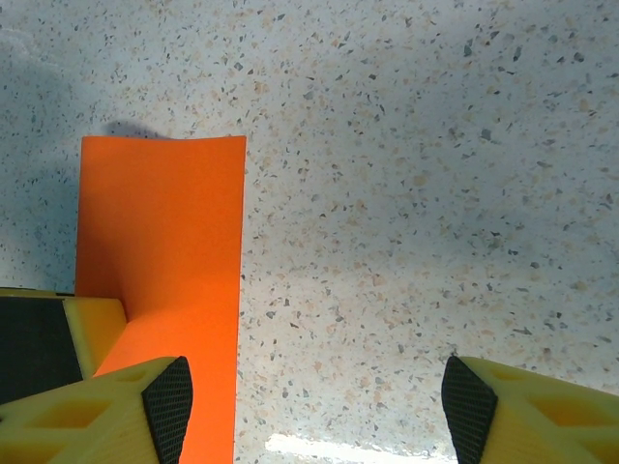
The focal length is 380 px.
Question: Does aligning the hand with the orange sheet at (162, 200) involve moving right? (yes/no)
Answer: No

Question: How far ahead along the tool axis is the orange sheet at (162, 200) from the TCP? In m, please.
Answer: 0.108

